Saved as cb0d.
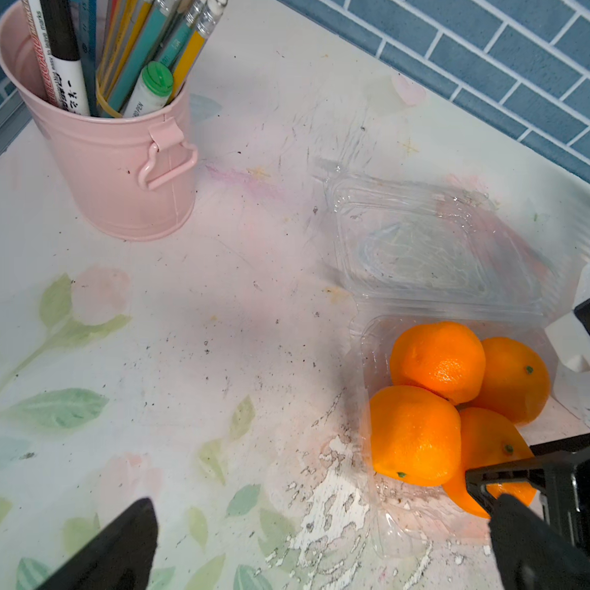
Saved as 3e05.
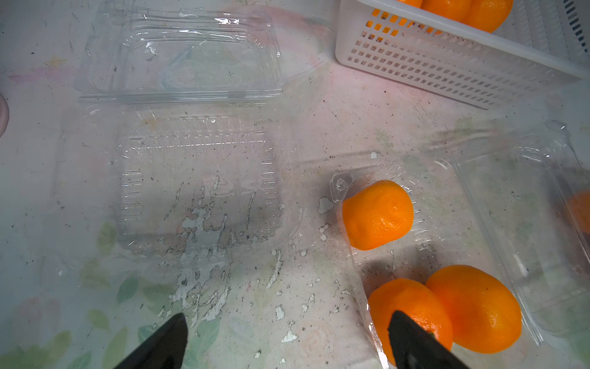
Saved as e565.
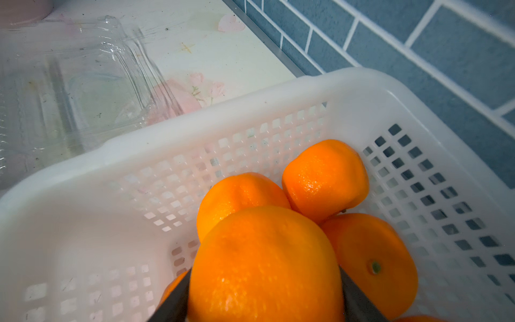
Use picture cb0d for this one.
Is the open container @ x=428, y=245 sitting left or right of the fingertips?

For the open container @ x=428, y=245, it's right.

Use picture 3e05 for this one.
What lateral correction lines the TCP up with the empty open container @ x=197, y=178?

0.105m to the left or so.

